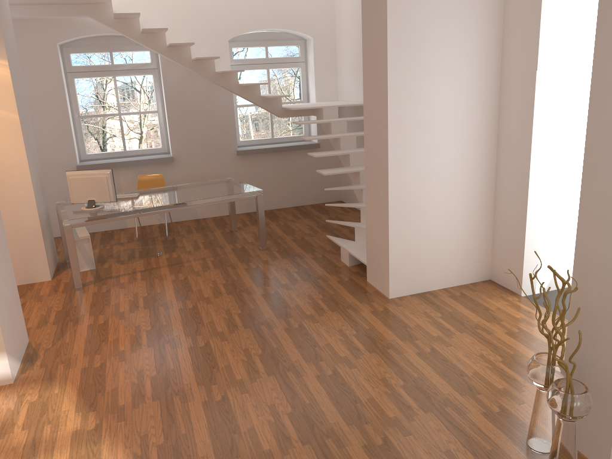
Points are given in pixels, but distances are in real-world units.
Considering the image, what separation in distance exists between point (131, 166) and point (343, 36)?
145 inches

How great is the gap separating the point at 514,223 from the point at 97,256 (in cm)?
489

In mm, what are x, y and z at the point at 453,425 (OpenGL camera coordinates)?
(879, -1171, -3161)

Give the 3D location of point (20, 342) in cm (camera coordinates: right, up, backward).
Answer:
(-228, -90, -422)

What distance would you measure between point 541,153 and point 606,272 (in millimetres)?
2243

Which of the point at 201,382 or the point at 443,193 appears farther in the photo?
the point at 443,193

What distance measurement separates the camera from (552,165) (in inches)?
182

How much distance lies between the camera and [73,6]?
6.40 metres

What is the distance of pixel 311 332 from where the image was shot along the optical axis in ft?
14.4

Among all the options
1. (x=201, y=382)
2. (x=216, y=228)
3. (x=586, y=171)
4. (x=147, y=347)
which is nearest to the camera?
(x=586, y=171)

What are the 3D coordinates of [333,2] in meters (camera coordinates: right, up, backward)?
(0.41, 3.44, -8.04)

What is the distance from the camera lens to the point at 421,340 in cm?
418

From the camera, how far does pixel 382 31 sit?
439 cm

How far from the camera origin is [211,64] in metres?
7.07

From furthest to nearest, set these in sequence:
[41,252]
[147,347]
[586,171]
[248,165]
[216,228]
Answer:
[248,165] > [216,228] > [41,252] > [147,347] > [586,171]

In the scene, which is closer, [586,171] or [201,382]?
[586,171]

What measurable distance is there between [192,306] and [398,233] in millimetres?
2045

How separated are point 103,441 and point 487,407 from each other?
93.0 inches

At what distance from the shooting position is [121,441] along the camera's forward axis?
3.18 metres

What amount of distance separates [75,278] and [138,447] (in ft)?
9.75

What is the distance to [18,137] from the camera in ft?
17.9

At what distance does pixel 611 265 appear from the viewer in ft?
8.32

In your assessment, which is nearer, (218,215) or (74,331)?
(74,331)
